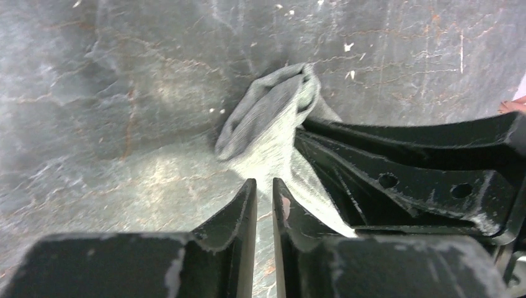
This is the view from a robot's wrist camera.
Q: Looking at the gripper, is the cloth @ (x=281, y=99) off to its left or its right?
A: right
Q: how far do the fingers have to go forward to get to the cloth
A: 47 millimetres
